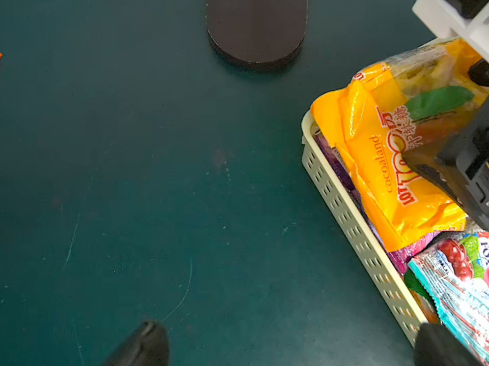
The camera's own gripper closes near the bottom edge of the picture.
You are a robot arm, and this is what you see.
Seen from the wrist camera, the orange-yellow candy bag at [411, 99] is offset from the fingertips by 94 mm right.
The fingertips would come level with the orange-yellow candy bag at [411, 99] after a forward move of 195 mm.
